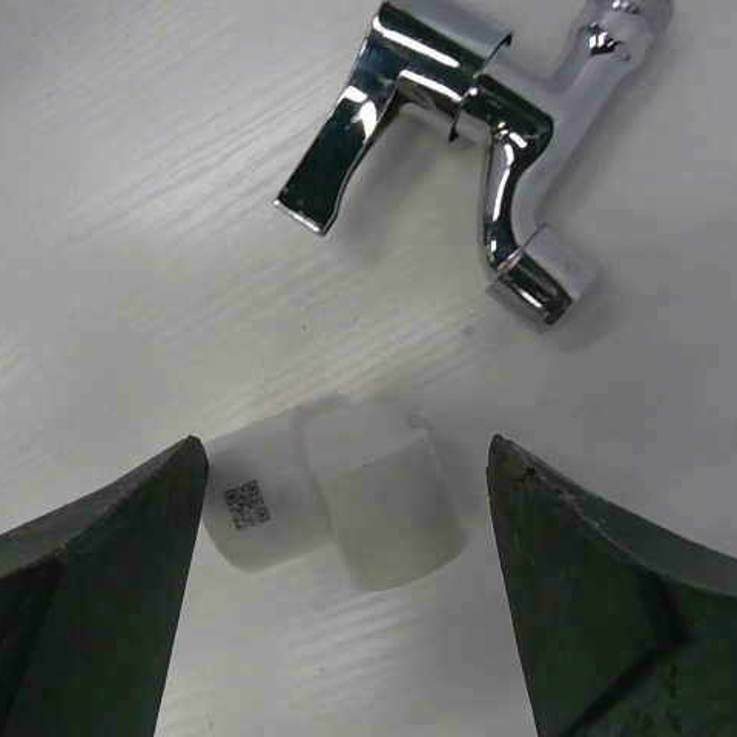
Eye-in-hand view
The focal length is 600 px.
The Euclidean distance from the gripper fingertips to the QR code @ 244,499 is 28 mm.
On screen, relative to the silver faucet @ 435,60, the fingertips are lower.
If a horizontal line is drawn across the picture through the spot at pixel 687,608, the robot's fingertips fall above it.
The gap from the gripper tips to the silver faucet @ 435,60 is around 96 mm.
